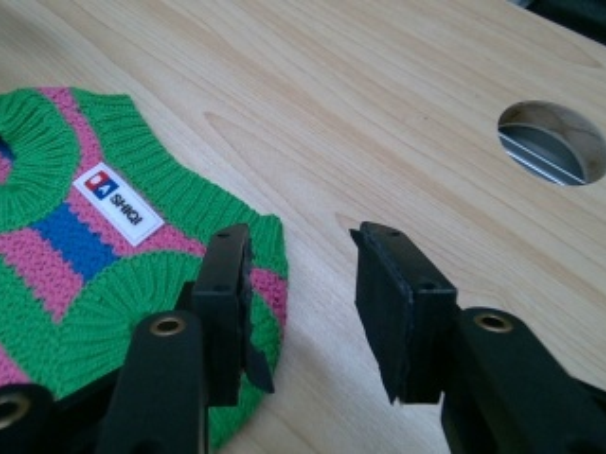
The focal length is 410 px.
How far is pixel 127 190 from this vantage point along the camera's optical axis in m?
0.153

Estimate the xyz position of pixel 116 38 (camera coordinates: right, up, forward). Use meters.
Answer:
(-0.095, 0.096, 0.201)

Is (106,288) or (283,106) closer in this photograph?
(106,288)

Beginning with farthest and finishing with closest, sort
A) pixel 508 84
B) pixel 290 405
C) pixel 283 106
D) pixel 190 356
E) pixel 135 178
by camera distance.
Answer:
pixel 508 84 > pixel 283 106 > pixel 135 178 > pixel 290 405 > pixel 190 356

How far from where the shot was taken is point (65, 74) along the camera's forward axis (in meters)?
0.186

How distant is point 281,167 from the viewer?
0.173 meters

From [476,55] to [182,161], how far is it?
15.9 cm

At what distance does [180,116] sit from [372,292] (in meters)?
0.131

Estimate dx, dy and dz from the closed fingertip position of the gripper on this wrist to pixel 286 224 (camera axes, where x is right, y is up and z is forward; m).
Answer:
(-0.006, 0.010, 0.047)

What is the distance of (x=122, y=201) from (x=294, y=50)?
0.385 feet

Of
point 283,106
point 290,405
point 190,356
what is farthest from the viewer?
point 283,106

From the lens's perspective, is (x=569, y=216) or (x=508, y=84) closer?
(x=569, y=216)

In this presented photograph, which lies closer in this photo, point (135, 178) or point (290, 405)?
point (290, 405)

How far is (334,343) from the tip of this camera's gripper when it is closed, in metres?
0.043

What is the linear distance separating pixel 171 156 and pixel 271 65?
0.073m

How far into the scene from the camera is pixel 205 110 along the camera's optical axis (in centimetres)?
18.3

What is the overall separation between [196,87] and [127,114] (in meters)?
0.036

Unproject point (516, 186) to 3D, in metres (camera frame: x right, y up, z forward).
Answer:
(0.089, 0.017, 0.180)

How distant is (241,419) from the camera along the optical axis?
0.404 feet

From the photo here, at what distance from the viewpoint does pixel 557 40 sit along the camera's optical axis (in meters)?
0.229

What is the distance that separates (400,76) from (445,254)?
9.5cm

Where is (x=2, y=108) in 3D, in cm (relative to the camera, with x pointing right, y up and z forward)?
(-12.4, 4.9, 15.9)

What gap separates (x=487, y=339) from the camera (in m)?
0.067

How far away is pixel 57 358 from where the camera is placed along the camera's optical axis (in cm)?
12.2

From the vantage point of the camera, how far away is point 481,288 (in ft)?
0.513

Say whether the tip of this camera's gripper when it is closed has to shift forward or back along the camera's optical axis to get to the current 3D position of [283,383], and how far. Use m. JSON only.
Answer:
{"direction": "forward", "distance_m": 0.019}

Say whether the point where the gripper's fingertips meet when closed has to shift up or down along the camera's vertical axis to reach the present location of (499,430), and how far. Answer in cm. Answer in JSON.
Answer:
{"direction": "down", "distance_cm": 1.8}
